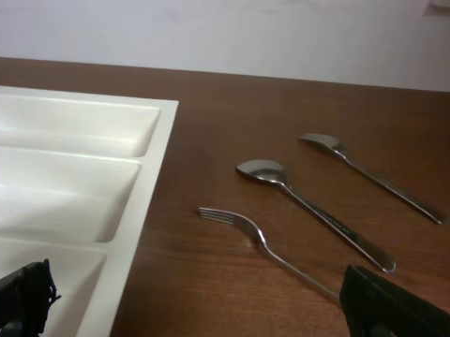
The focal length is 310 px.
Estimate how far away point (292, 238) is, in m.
0.29
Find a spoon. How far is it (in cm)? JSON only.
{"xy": [262, 169], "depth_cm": 35.5}
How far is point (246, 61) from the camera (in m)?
0.57
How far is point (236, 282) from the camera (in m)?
0.26
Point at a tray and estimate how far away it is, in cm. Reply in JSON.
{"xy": [29, 163], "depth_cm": 30.7}
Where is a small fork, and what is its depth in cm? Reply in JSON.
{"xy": [225, 216], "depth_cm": 31.1}
